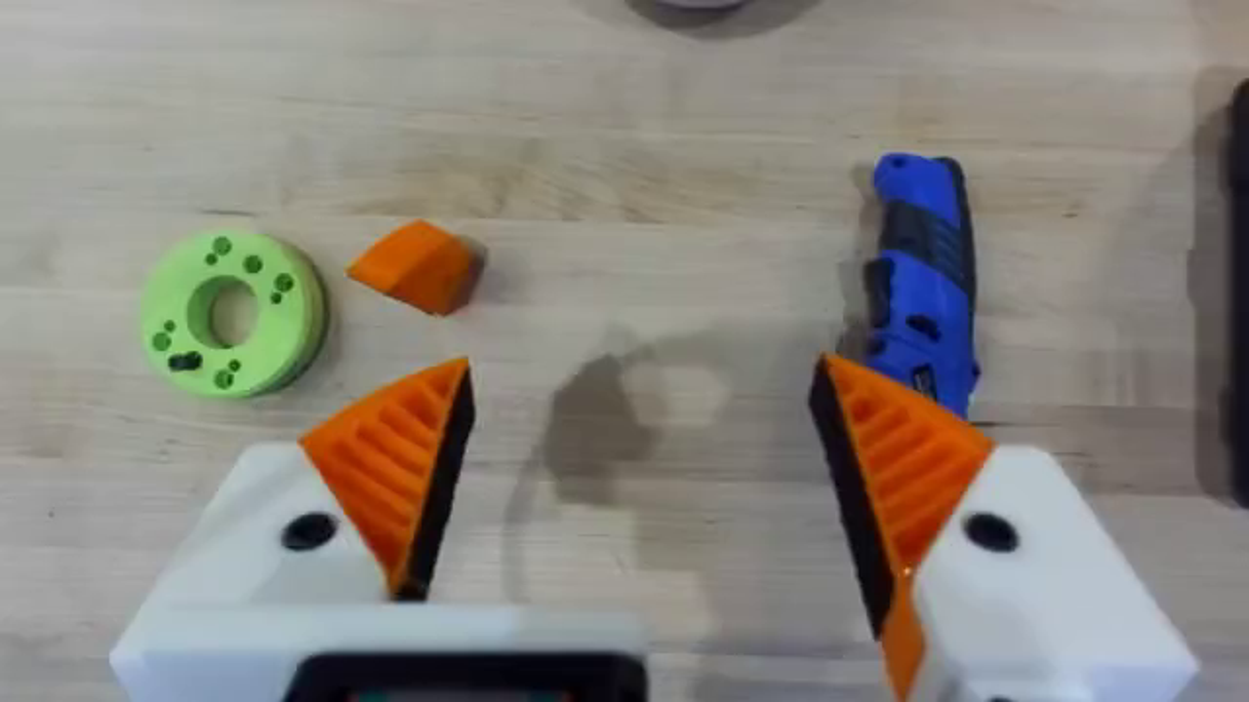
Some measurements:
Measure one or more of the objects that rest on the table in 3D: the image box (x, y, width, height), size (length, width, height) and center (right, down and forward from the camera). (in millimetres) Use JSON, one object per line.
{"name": "orange plastic piece", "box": [347, 220, 135, 96], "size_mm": [38, 28, 86], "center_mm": [-93, -40, 344]}
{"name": "green plastic ring", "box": [141, 230, 185, 168], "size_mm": [90, 86, 28], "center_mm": [-201, -19, 374]}

